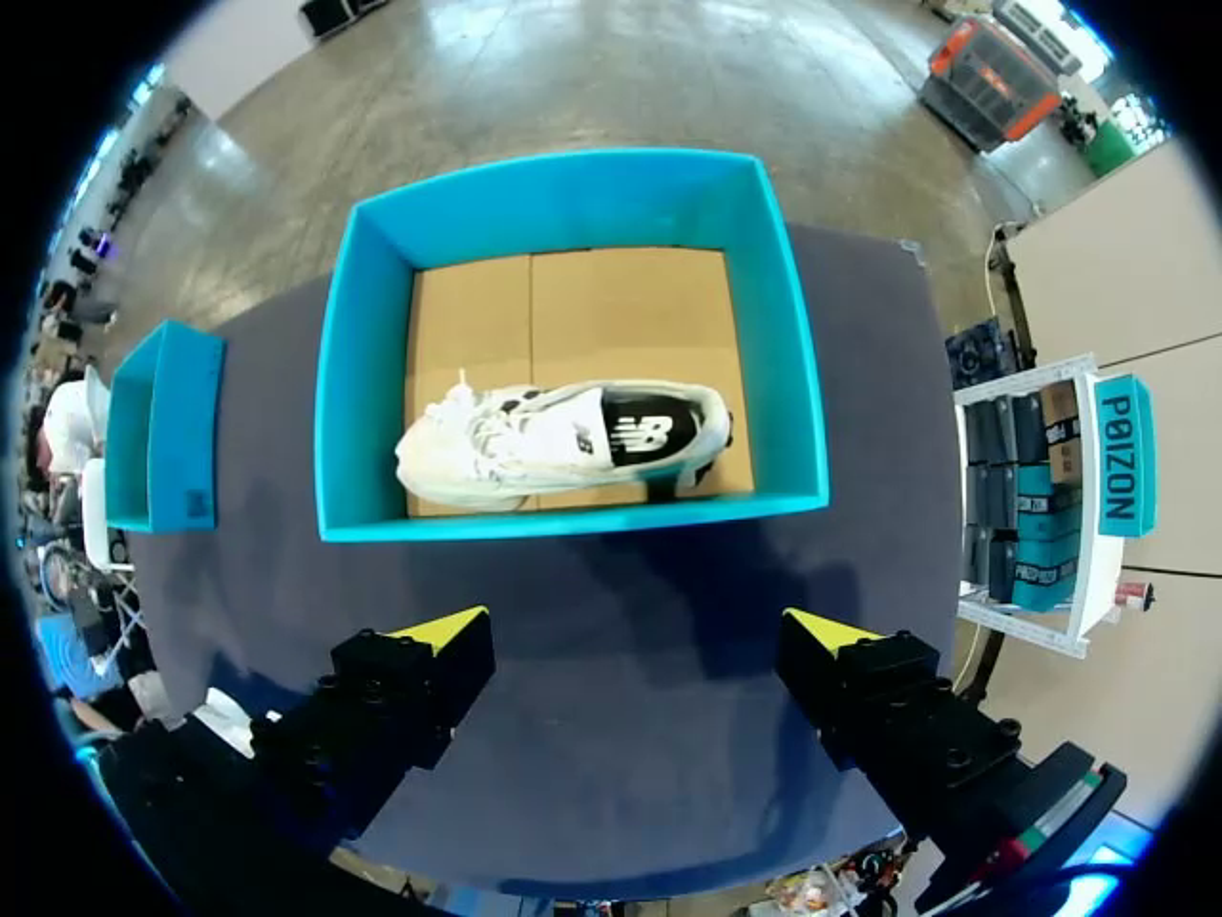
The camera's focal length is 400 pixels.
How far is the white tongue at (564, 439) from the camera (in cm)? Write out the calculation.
Real size ≈ 4.4 cm
Edge pixels: (560, 402), (568, 465)
Apparent size = √((568 - 560)² + (465 - 402)²) = 64 px
Depth = focal length × real size / apparent size = 400 × 4.4 / 64 = 27.5 cm
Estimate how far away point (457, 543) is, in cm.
37.3
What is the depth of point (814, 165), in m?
1.286
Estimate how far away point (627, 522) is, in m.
0.245
